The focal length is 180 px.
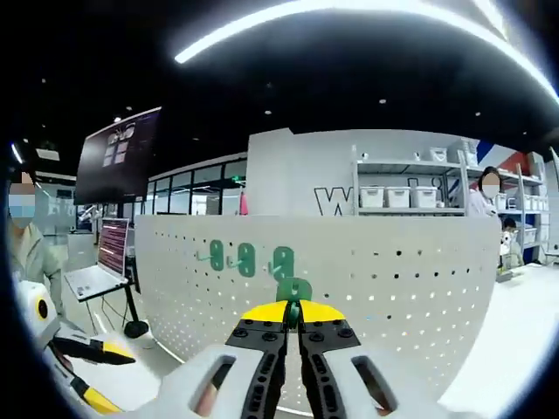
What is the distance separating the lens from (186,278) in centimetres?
26.8

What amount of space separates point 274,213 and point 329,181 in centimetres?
94.5

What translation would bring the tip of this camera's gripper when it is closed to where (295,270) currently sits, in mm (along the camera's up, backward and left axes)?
(-9, -78, 5)

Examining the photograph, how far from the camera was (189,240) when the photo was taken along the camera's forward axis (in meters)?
0.264

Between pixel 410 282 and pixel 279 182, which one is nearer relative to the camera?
pixel 410 282

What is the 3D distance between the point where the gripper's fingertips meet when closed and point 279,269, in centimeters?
8.8

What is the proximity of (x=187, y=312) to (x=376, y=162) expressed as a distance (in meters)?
2.192

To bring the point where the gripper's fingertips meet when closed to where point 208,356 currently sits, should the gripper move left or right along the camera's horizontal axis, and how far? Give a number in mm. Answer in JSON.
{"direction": "left", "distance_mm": 40}

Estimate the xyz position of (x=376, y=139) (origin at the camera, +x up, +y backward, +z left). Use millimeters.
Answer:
(1144, -2426, -1318)

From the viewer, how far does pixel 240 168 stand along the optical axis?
3793 mm

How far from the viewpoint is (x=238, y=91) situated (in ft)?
6.415

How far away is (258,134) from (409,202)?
100.43 inches

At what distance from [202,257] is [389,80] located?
2442 mm

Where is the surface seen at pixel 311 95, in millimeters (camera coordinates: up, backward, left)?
(1556, -2049, -278)

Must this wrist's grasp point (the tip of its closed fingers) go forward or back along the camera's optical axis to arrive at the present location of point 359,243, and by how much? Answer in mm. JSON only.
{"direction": "forward", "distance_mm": 57}

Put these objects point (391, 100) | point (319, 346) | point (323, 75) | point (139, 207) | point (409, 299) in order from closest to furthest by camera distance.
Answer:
point (319, 346) → point (409, 299) → point (323, 75) → point (391, 100) → point (139, 207)

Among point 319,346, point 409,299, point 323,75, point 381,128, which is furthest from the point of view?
point 381,128

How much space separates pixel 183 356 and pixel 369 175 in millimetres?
2647

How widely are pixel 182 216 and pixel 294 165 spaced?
267.5 centimetres

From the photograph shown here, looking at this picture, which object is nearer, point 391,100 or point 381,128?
point 391,100

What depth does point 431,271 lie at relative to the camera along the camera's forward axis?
0.155 m

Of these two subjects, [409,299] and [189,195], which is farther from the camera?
[189,195]

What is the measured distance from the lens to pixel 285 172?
2757mm

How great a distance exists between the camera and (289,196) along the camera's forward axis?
276.9cm

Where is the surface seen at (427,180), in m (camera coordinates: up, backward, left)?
(0.503, -2.139, -2.019)

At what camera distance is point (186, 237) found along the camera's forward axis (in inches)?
10.53

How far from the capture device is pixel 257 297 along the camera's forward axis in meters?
0.221
